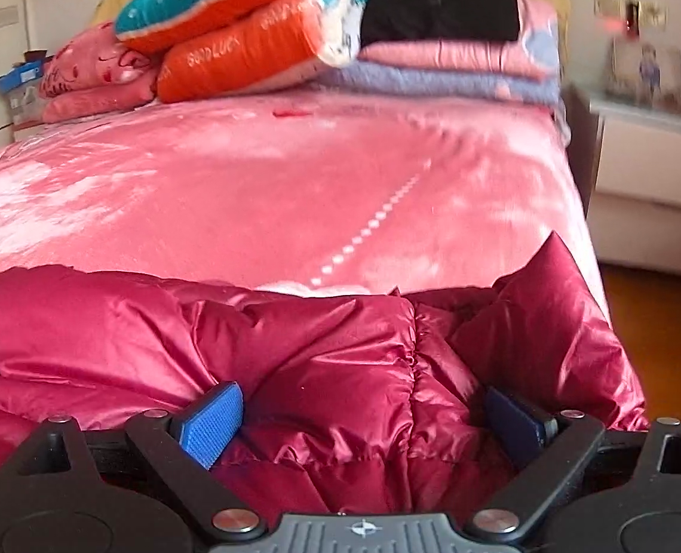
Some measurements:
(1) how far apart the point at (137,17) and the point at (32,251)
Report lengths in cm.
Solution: Roughly 87.8 cm
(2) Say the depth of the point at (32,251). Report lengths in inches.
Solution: Roughly 13.8 in
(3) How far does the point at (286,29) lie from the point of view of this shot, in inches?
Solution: Roughly 30.7 in
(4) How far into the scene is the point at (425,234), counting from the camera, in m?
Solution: Roughly 0.316 m
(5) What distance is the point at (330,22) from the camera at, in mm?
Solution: Roughly 772 mm
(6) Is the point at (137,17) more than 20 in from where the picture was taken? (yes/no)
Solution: Yes
